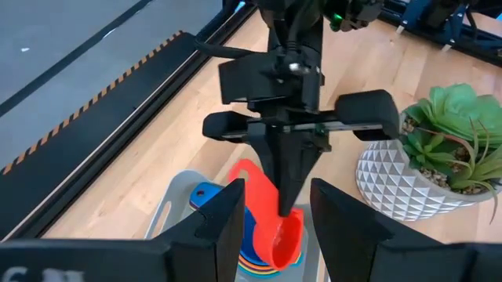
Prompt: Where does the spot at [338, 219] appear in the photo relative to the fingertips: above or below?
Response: below

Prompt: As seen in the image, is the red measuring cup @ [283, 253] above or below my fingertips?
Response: below

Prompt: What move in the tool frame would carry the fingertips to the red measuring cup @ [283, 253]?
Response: right: 21 mm, then down: 143 mm, then forward: 113 mm

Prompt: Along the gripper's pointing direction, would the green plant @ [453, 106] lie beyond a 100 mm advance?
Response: yes

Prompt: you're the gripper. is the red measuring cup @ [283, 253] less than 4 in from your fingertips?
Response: no

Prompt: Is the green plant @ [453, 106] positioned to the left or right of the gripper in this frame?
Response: right

